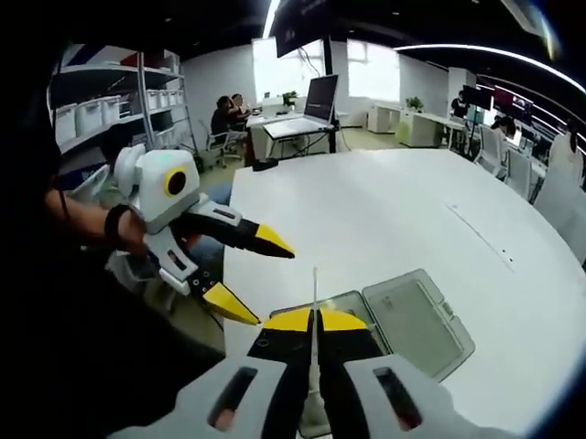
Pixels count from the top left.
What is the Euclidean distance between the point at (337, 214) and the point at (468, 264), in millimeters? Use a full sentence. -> The vector from the point at (337, 214) to the point at (468, 264) has a length of 317 mm.
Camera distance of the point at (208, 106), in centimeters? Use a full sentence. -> The point at (208, 106) appears at a camera distance of 349.6 cm.
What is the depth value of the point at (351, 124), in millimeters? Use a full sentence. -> The camera sees the point at (351, 124) at a depth of 4483 mm.
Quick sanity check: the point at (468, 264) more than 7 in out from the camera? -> yes
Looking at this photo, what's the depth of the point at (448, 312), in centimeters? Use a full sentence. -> The point at (448, 312) lies at roughly 19.9 cm from the camera.
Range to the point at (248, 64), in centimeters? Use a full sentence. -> In camera coordinates, the point at (248, 64) has a depth of 313.4 cm.
